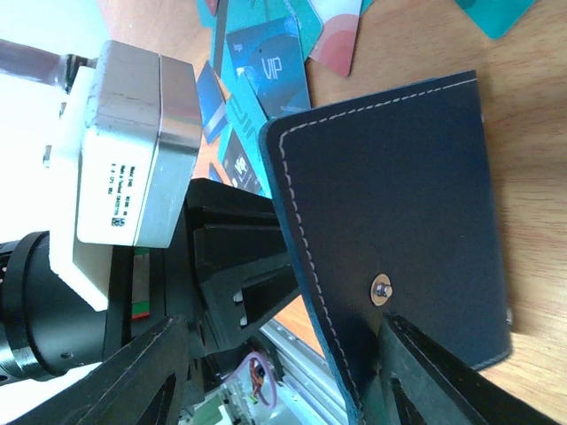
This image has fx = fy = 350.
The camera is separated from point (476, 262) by 11 centimetres.
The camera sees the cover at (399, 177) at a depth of 10 centimetres.
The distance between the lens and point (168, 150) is 7 centimetres.
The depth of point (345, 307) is 9 centimetres.
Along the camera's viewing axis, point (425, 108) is 10 centimetres out.
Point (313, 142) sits 8 centimetres from the camera.
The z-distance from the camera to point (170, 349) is 9 centimetres.
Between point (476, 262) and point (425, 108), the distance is 5 centimetres.
